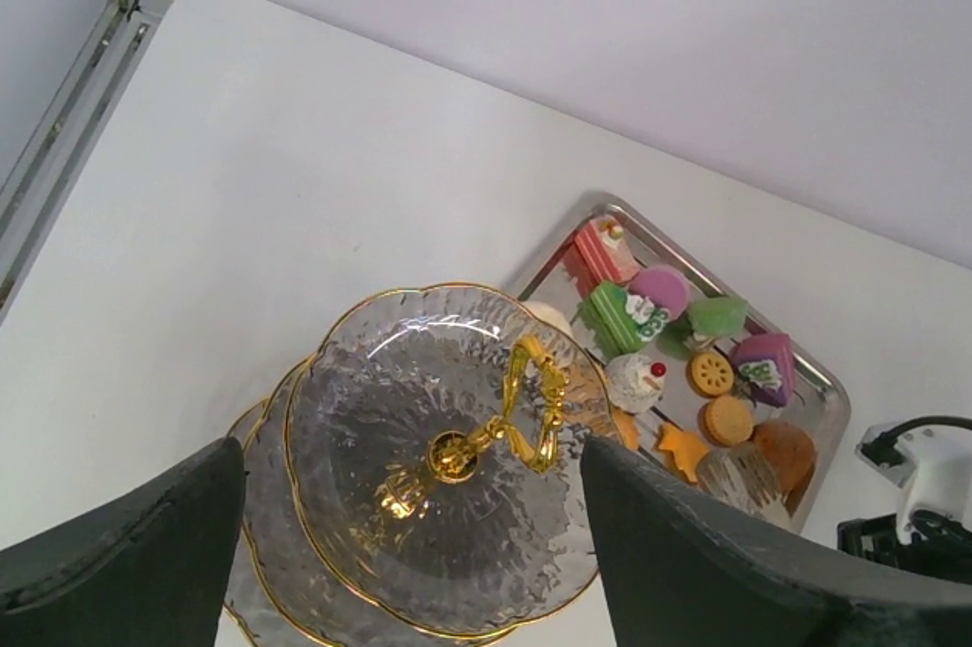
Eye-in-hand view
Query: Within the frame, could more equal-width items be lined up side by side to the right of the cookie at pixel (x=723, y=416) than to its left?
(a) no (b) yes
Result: a
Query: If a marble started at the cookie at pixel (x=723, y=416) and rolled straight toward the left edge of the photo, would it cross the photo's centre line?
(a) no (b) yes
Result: b
